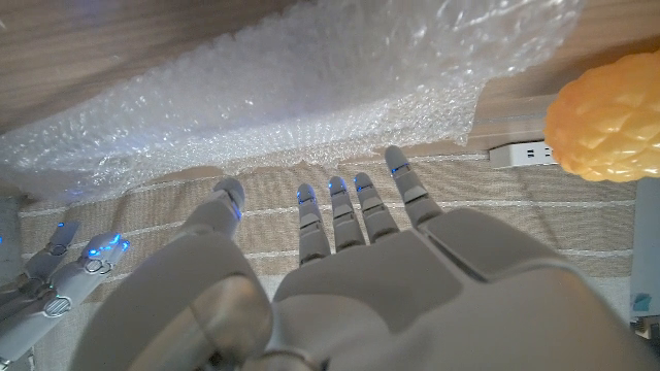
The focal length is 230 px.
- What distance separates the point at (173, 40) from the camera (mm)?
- 110 millimetres
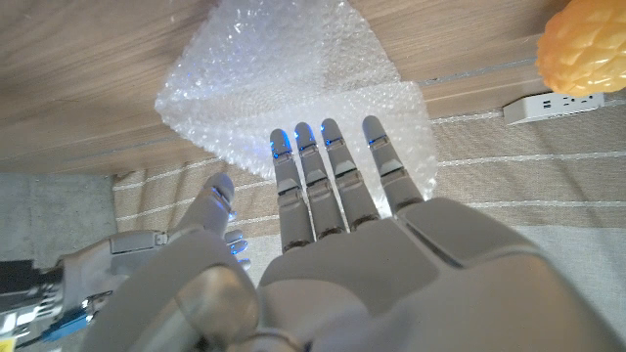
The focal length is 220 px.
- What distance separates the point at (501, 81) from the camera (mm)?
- 384 millimetres
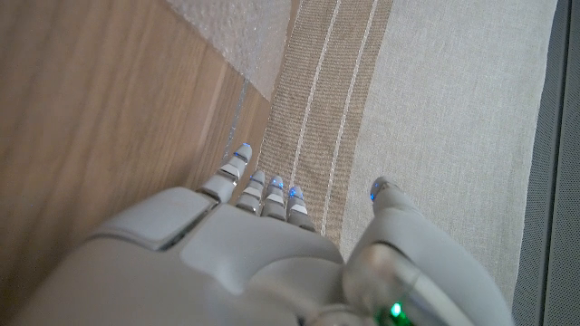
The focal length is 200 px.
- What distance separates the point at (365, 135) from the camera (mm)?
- 593 millimetres
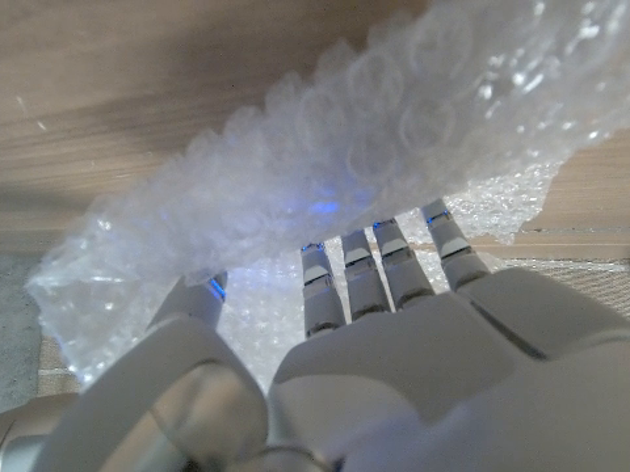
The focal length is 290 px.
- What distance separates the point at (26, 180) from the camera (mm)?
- 175 millimetres
